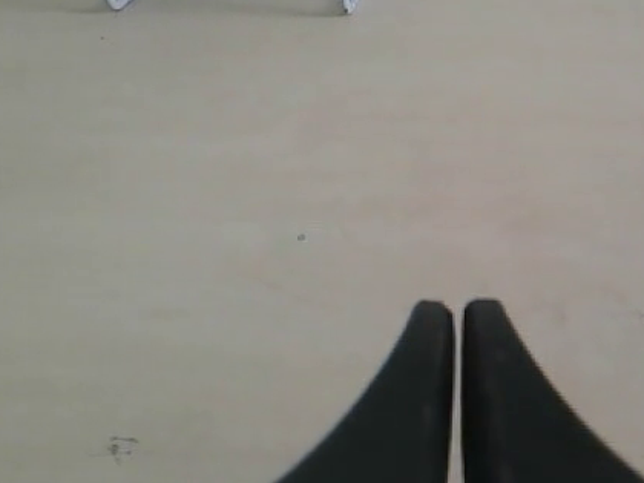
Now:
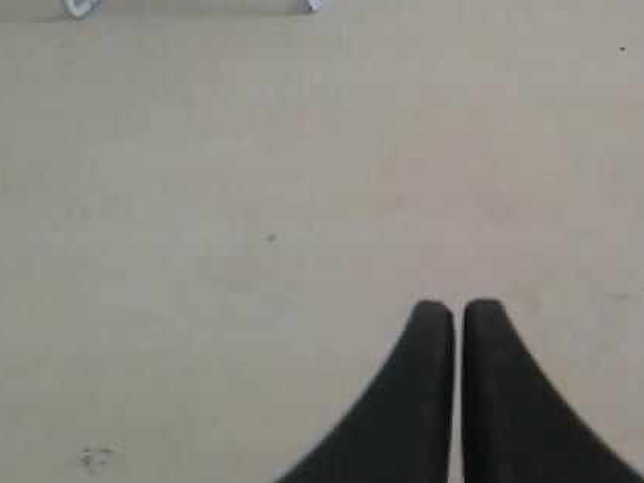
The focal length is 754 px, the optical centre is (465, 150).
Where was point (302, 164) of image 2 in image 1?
[332, 166]
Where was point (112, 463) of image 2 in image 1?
[136, 453]
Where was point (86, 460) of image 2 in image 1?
[113, 449]
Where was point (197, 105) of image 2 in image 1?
[230, 101]
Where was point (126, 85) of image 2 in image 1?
[162, 78]
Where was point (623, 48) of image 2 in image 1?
out of view
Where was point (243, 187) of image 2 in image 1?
[273, 186]
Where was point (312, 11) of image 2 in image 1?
[347, 13]
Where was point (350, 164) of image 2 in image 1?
[379, 168]
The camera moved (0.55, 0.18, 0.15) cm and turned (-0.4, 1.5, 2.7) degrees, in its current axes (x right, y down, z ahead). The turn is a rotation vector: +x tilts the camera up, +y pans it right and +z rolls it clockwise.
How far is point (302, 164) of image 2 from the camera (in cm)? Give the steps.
Same point in image 1: (332, 166)
Lens distortion: small
Corrected for the turn = (332, 166) rotated by (0.4, -1.5, -2.7) degrees = (312, 168)
Parallax in x = 312 - 302 = 10 px
Pixels from centre = 312 - 465 = -153 px
Depth = (focal length * move right - pixels from centre * move ahead) / parallax = (754 * 0.55 - (-153) * 0.15) / 10 = (414.7 - (-22.95)) / 10 = 437.65 / 10 = 43.8 cm
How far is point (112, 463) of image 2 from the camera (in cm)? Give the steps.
Same point in image 1: (136, 453)
Lens distortion: small
Corrected for the turn = (136, 453) rotated by (0.4, -1.5, -2.7) degrees = (128, 466)
Parallax in x = 128 - 112 = 16 px
Pixels from centre = 128 - 465 = -337 px
Depth = (focal length * move right - pixels from centre * move ahead) / parallax = (754 * 0.55 - (-337) * 0.15) / 16 = (414.7 - (-50.55)) / 16 = 465.25 / 16 = 29.1 cm
